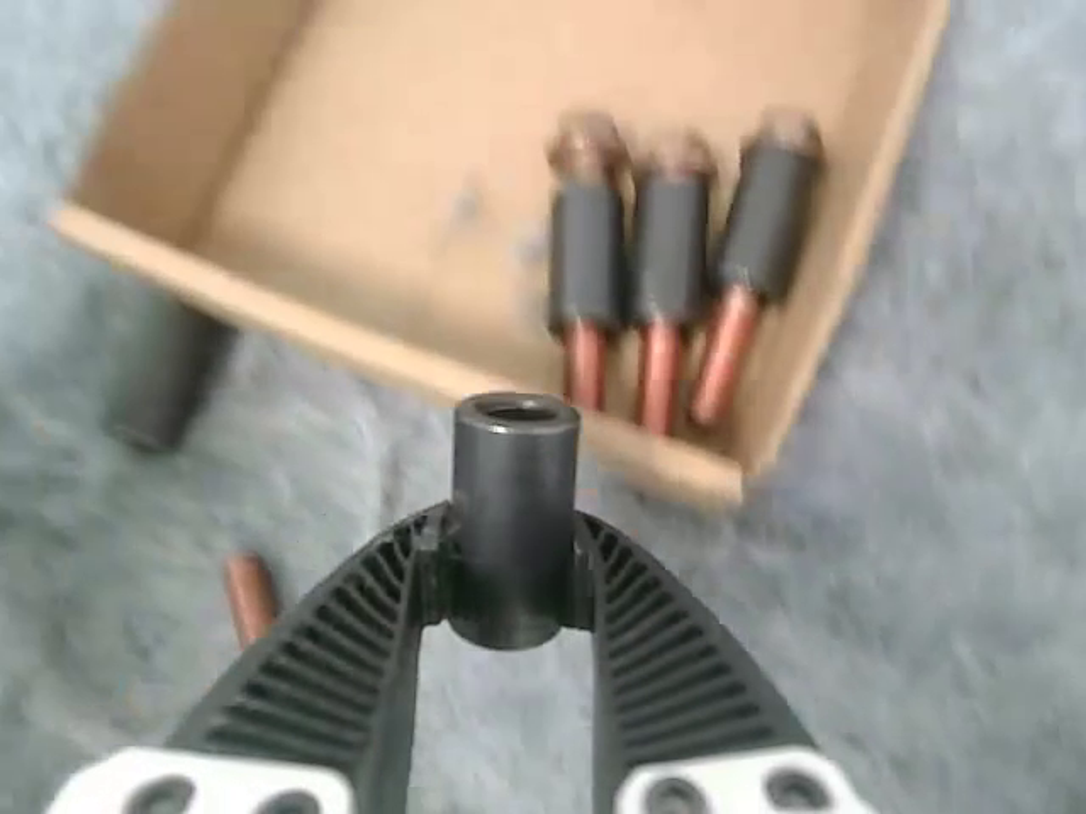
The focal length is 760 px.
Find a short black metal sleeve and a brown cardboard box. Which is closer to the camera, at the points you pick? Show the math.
Short black metal sleeve: pixel (771, 204), depth ≈ 17.9 cm
Brown cardboard box: pixel (289, 148), depth ≈ 21.1 cm
Comparison: 17.9 < 21.1
Closer: short black metal sleeve
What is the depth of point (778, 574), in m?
0.17
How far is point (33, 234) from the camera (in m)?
0.21
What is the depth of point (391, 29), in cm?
22.0
